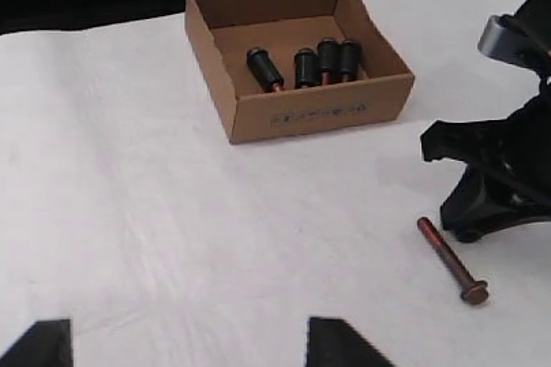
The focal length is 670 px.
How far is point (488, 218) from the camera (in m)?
0.466
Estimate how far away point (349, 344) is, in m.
0.104
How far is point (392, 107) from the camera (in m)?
0.567
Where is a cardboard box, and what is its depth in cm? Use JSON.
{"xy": [283, 14], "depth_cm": 64.8}
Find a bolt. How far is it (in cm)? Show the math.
Position in the image: (473, 289)
Opposite edges: (421, 233), (483, 300)
Span in pixels = √((483 - 421)² + (300 - 233)²) = 91 px
Actual span ≈ 6.6 cm
Depth = focal length × actual span / span in pixels = 670 × 6.6 / 91 = 48.6 cm
